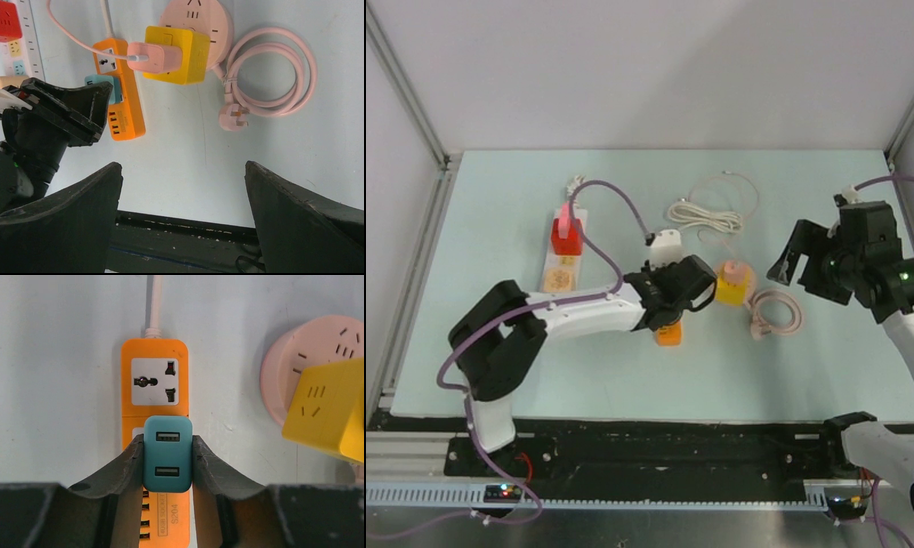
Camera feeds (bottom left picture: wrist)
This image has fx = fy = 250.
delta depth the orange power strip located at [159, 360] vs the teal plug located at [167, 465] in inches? 2
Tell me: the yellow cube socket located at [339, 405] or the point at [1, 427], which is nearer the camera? yellow cube socket located at [339, 405]
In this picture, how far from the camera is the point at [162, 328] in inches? 8
